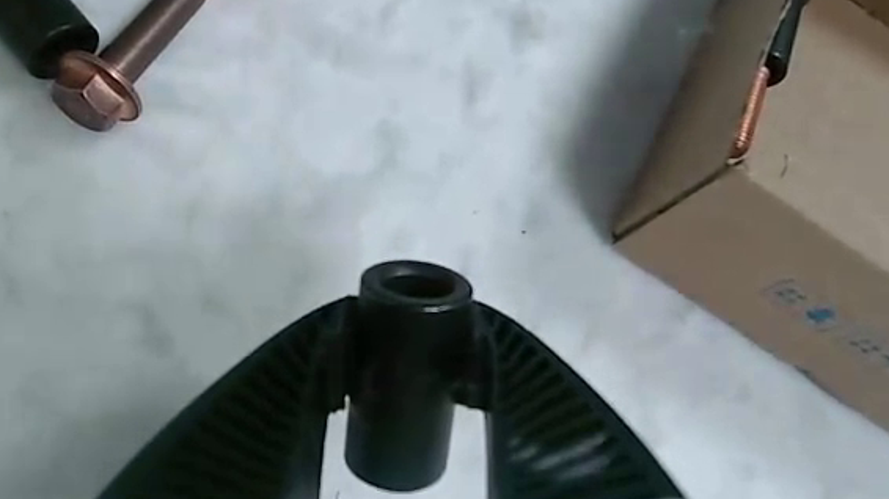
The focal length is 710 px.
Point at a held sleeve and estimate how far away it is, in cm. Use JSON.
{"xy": [404, 399], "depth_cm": 12.0}
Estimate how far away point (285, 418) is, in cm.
9.9
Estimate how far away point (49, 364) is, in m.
0.147
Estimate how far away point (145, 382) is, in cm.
15.0
